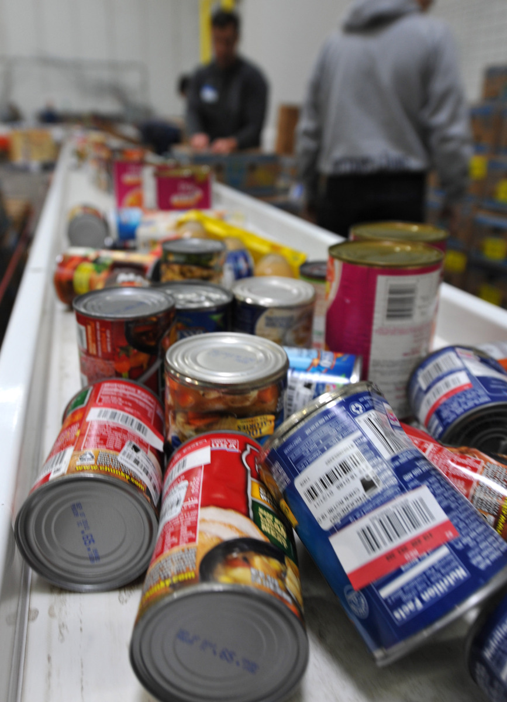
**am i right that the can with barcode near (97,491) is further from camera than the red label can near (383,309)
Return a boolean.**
false

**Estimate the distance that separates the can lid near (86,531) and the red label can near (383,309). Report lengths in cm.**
Roughly 26.6 centimeters in a straight line.

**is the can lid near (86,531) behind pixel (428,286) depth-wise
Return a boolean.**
false

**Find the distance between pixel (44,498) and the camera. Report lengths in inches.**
It's 16.6 inches away.

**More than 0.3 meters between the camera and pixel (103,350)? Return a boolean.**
true

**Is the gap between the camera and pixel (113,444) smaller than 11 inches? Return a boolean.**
false

